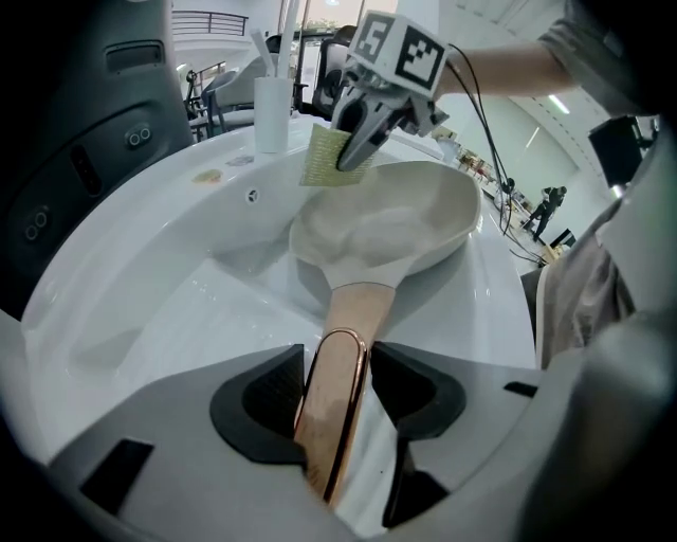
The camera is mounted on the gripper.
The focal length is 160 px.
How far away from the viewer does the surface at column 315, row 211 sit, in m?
about 0.327 metres
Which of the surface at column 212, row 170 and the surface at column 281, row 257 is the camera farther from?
the surface at column 281, row 257
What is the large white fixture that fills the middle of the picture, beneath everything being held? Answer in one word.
Sink
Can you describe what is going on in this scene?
A gripper in the foreground holds a pan by its handle over a white sink. A second gripper, with black-and-white markers on it, holds a sponge-like pad near the pan's rim. Chairs and a person can be seen in the room behind.
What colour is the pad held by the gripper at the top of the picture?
The pad is yellowish-green.
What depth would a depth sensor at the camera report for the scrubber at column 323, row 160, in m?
about 0.185 metres
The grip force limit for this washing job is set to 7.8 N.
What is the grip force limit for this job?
7.8 N
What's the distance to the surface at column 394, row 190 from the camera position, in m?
about 0.303 metres
